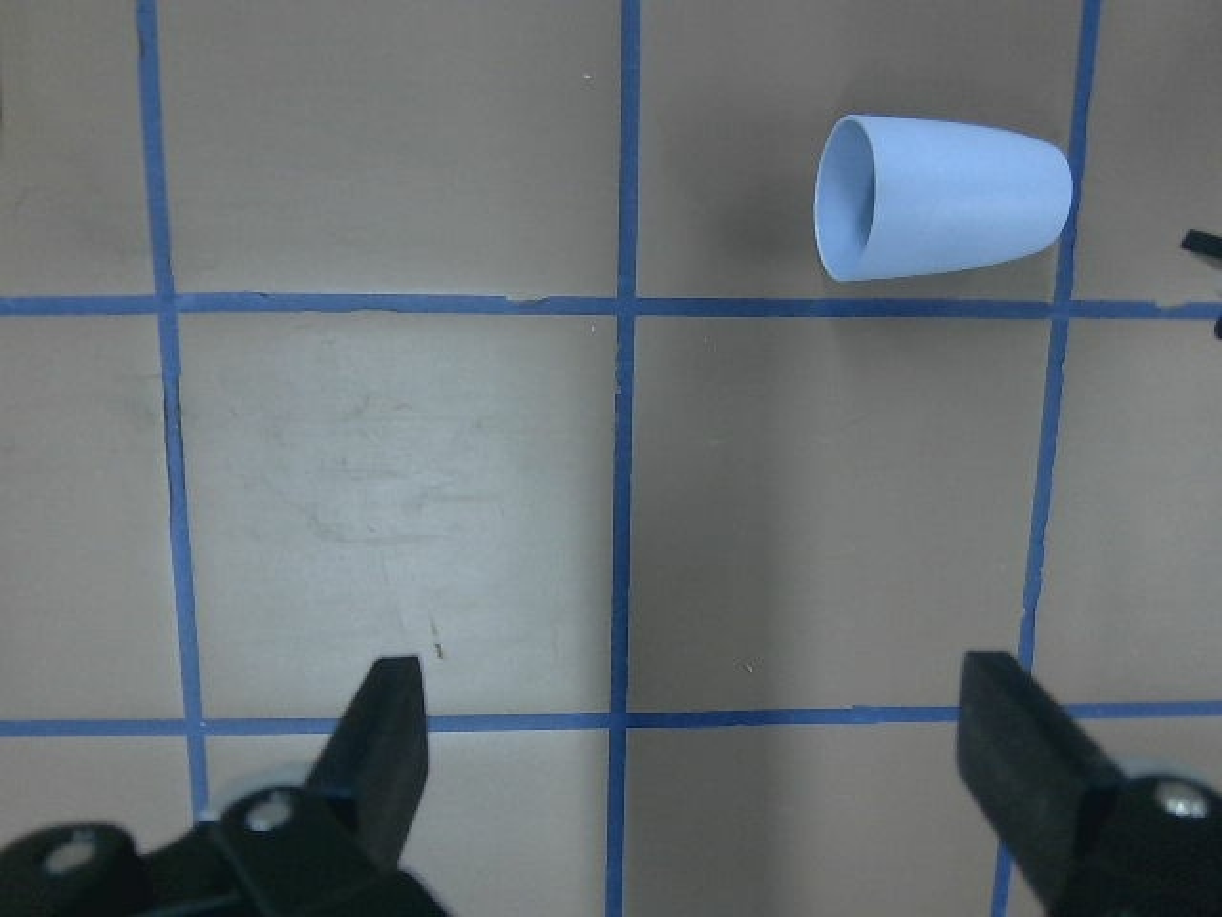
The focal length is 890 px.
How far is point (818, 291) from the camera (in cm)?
47.9
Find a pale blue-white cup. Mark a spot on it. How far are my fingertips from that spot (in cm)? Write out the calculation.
Where the fingertips would meet: at (691, 672), depth ~ 15.9 cm
Pale blue-white cup: at (919, 195), depth ~ 40.2 cm
Ahead = object depth - fingertip depth = 40.2 - 15.9 = 24.3 cm
Right of the fingertips ~ 12.0 cm
Down from the fingertips ~ -15.6 cm
Total distance = sqrt(ahead**2 + right**2 + down**2) = sqrt(24.3**2 + 12.0**2 + (-15.6)**2) = 31.3 cm
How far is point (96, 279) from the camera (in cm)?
45.7
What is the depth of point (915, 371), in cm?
49.0
